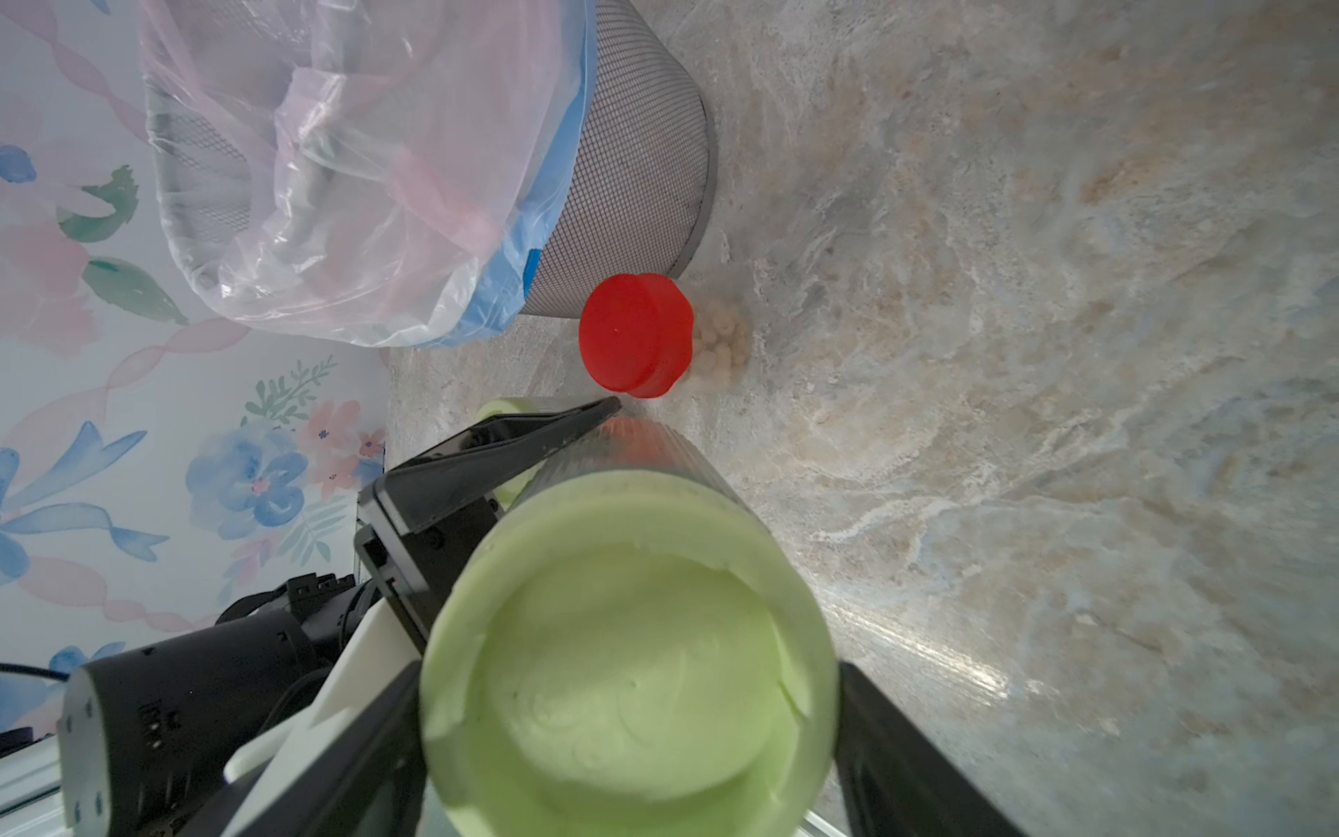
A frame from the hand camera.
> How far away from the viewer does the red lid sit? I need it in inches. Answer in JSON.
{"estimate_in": 10.8}
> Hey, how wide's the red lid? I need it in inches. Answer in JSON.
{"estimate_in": 2.8}
